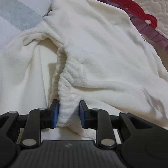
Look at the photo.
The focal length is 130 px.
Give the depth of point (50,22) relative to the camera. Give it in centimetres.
18.8cm from the camera.
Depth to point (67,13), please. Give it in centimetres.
Depth: 24.0cm.
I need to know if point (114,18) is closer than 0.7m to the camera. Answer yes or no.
yes
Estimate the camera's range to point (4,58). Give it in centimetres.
The camera is 13.9cm from point (4,58).
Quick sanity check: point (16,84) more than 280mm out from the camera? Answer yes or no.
no
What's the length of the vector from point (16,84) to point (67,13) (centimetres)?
Around 17.8cm, point to point.
